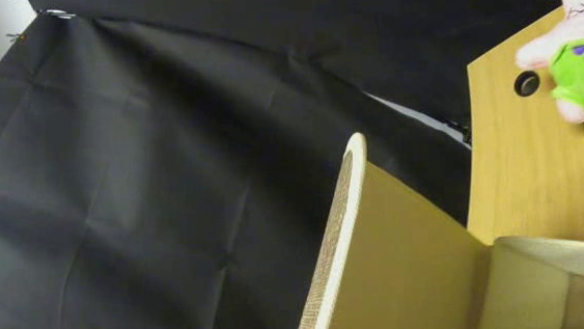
[request] Estimate depth: the counter. Tell me briefly.
[reply] About 41.1 cm.
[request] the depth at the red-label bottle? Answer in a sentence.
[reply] I'd need a view that shows the red-label bottle, and this one doesn't.
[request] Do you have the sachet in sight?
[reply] Nope
